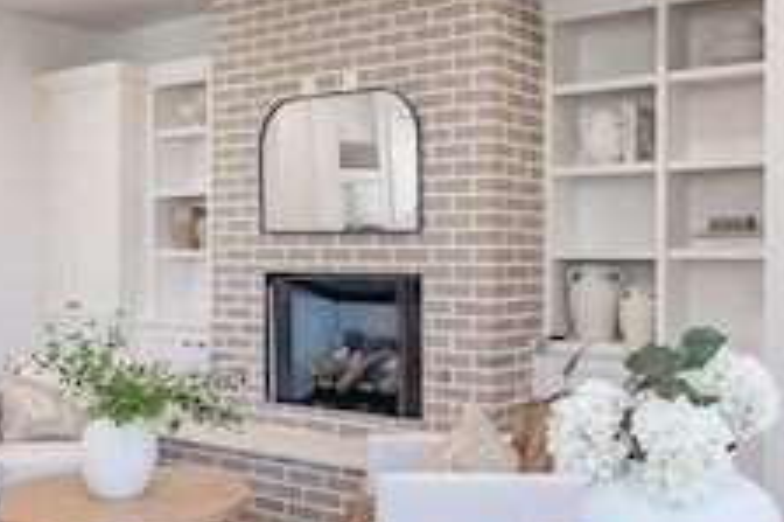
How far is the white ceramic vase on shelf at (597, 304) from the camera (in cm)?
409.8
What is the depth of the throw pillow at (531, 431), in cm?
323.8
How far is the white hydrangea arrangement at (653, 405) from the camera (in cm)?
143.6
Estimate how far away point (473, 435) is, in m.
2.98
